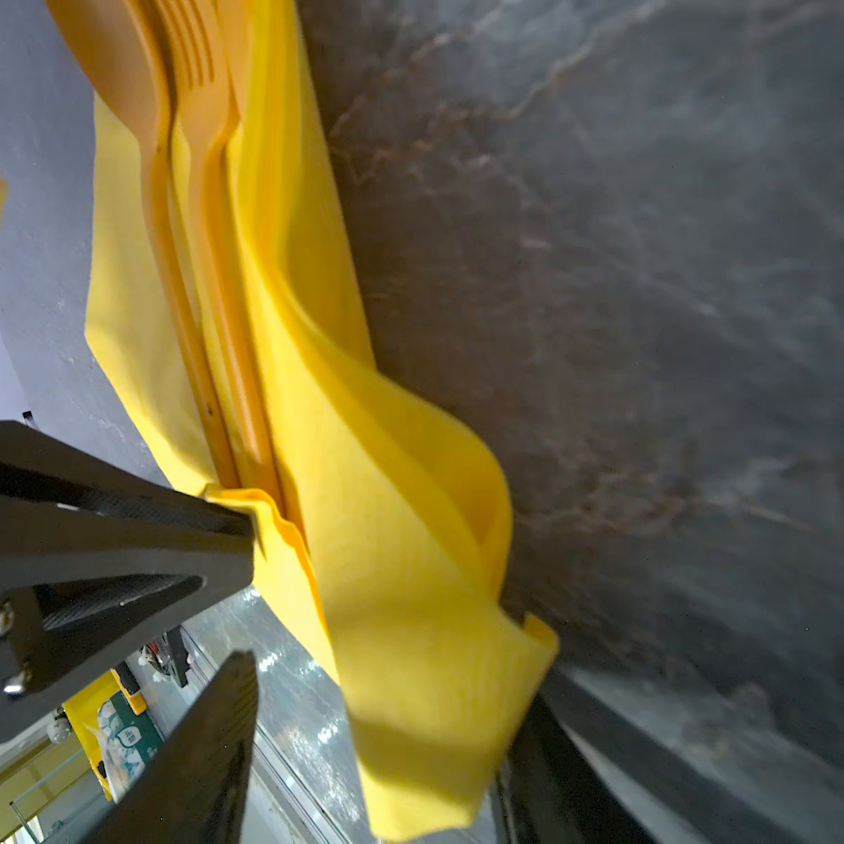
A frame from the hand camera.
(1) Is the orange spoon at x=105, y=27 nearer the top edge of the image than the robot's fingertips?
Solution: yes
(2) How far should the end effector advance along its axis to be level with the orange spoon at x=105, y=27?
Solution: around 2.6 inches
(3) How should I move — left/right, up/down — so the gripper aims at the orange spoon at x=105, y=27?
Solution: 2.2 inches to the left, 4.3 inches up
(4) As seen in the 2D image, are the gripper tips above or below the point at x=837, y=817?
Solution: above
